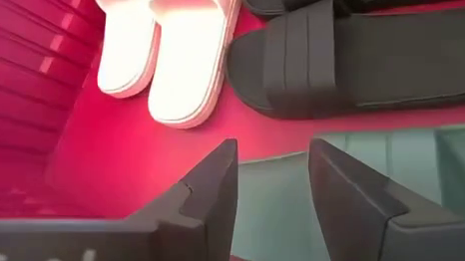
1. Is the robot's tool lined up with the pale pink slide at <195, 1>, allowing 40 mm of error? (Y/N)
N
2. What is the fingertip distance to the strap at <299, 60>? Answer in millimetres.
166 mm
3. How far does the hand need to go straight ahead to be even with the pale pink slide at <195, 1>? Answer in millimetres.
279 mm
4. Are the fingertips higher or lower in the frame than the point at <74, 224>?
higher
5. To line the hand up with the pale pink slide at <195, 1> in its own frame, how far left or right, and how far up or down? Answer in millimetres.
70 mm to the left, 25 mm up
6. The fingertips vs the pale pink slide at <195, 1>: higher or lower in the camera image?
lower
